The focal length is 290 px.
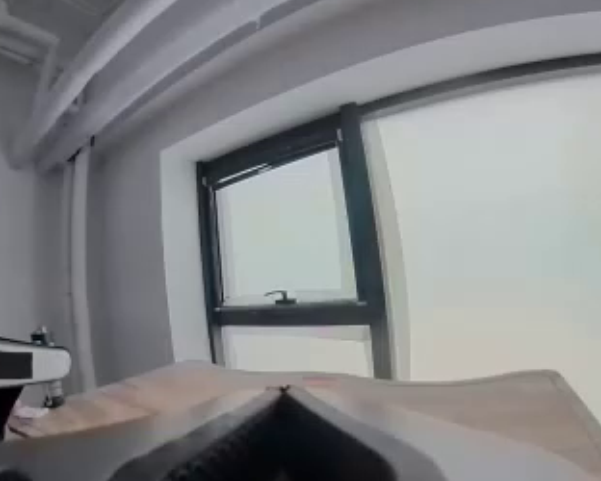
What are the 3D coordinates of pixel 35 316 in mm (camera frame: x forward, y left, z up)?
(1472, 1747, -502)

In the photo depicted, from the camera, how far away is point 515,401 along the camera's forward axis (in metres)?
0.527

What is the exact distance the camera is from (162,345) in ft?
4.387

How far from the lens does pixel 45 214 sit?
1627 millimetres

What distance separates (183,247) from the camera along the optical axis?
1.470 metres

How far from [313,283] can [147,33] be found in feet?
4.464

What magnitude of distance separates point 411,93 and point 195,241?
1301mm

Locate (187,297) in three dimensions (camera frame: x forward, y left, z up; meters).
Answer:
(1.434, 0.585, -0.296)

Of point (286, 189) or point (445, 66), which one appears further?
point (286, 189)

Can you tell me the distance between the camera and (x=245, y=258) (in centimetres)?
155.6

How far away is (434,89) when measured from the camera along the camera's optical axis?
43.58 inches

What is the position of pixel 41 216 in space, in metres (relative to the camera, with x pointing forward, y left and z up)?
(1.605, 1.798, 0.176)

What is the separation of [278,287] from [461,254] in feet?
2.830

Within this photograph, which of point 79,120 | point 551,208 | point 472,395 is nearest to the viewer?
point 472,395

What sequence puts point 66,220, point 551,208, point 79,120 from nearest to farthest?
point 551,208, point 79,120, point 66,220

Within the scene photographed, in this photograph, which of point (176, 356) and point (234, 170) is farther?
point (234, 170)

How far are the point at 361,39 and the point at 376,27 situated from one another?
72 mm

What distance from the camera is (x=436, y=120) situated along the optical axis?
1151 mm

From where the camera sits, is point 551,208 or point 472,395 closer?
point 472,395

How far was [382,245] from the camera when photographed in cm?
117.1

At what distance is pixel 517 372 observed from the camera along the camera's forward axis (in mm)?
669

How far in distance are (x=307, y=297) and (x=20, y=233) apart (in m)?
1.934

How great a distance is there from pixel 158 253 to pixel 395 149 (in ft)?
4.045
